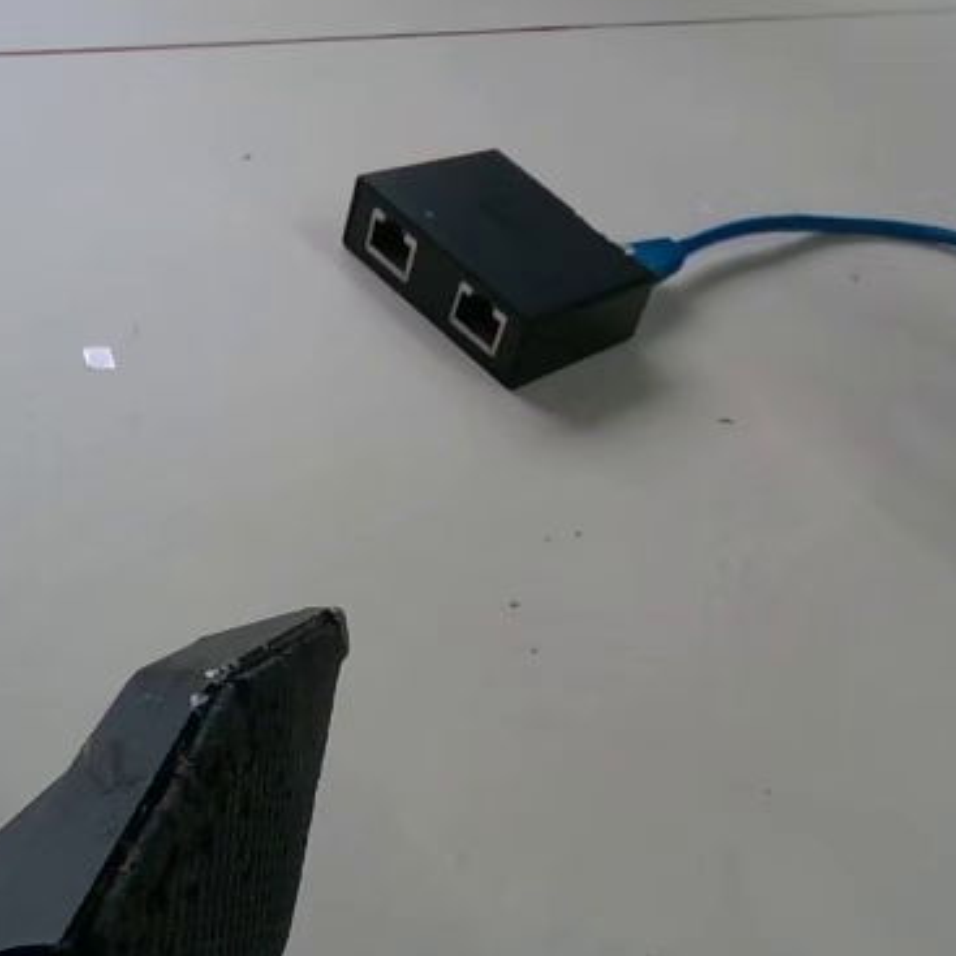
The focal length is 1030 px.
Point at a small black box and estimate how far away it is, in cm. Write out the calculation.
Position in the image: (462, 235)
Opposite edges: (391, 170), (601, 348)
Size in pixels = √((601 - 391)² + (348 - 170)²) = 275 px
True size ≈ 6.5 cm
Distance = focal length · true size / size in pixels = 1030 · 6.5 / 275 = 24.3 cm
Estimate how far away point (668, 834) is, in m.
0.171
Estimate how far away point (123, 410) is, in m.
0.193
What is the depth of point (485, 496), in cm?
21.1
